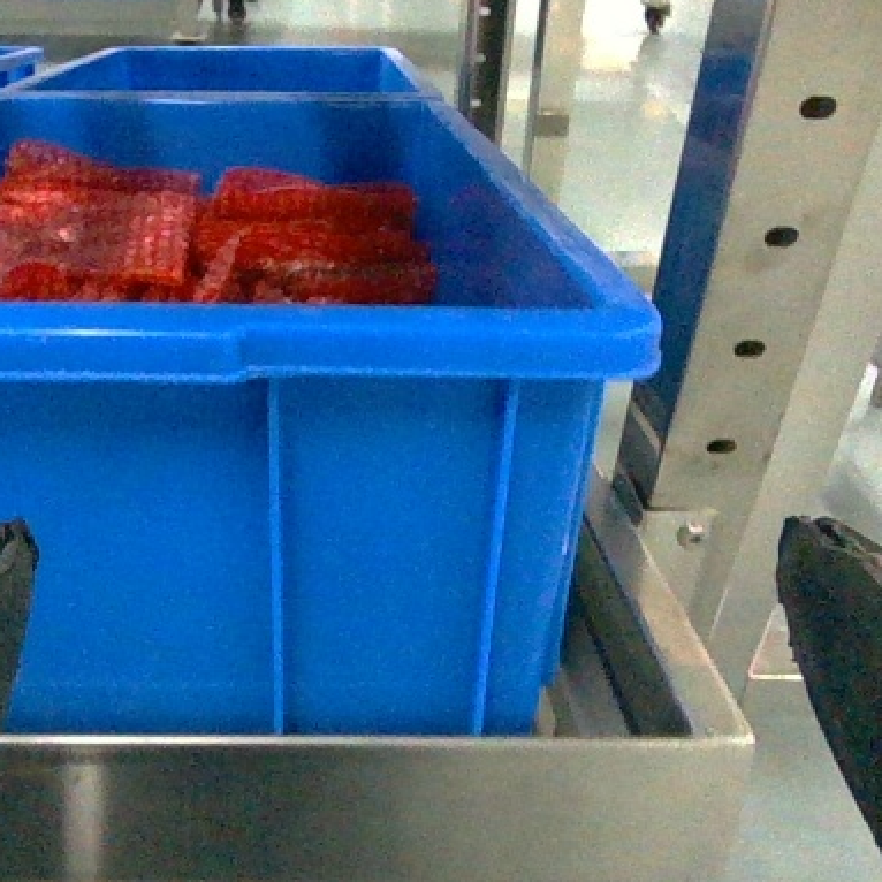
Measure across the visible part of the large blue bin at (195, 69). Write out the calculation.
True size ≈ 34.1 cm
Edge pixels: (61, 67), (420, 73)
Apparent size = √((420 − 61)² + (73 − 67)²) = 359 px
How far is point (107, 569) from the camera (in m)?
0.283
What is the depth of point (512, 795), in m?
0.305
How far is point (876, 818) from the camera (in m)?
0.087
